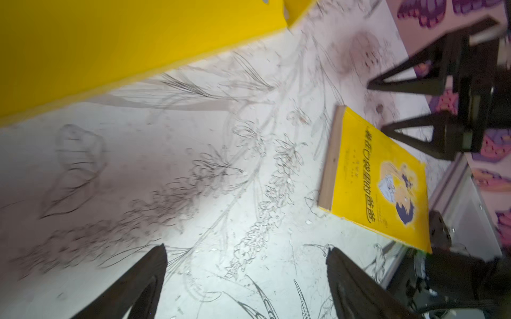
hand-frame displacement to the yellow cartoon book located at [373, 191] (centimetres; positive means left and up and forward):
-18.4, -6.7, 14.1
